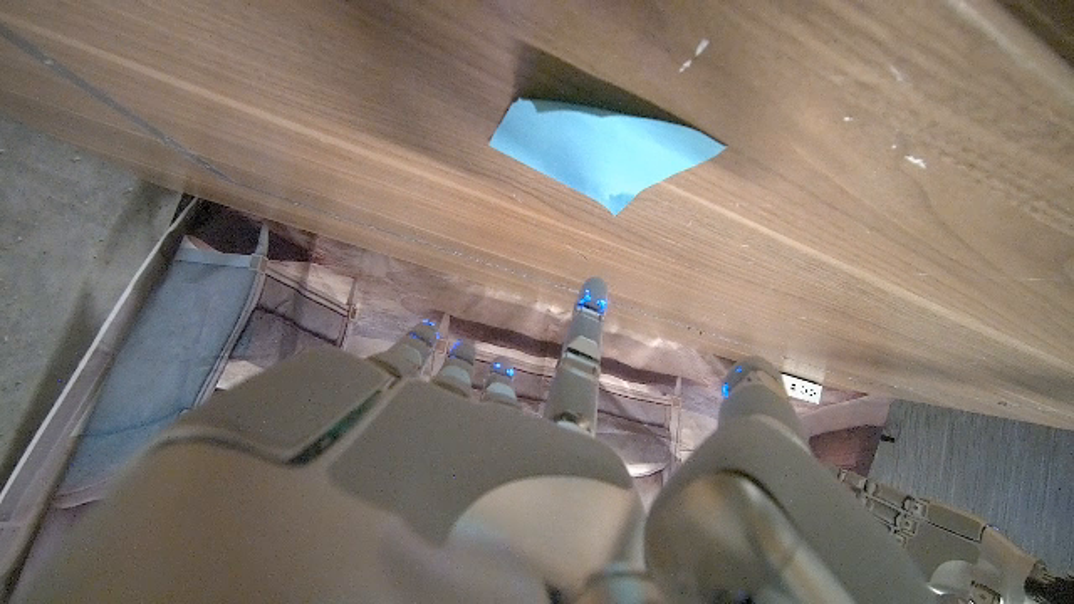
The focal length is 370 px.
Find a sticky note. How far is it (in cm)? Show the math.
Position in the image: (606, 150)
Edges: (492, 138), (675, 174)
Apparent size = √((675 - 492)² + (174 - 138)²) = 187 px
Actual size ≈ 8.4 cm
Depth = focal length · actual size / apparent size = 370 · 8.4 / 187 = 16.6 cm
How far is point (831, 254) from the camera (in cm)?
20.5
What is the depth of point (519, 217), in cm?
28.7
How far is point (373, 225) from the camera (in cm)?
46.3
